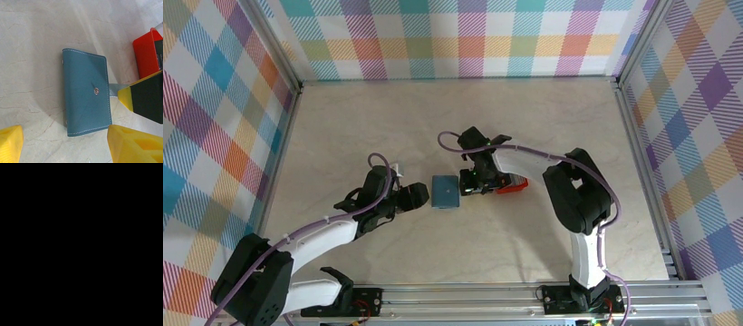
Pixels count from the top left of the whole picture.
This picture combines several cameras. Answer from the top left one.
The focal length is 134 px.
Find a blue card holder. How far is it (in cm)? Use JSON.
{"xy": [86, 91], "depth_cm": 16.9}
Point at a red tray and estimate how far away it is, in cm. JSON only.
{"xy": [145, 56], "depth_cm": 25.1}
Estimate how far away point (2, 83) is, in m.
0.132
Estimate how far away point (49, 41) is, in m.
0.167
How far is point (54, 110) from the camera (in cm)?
15.8
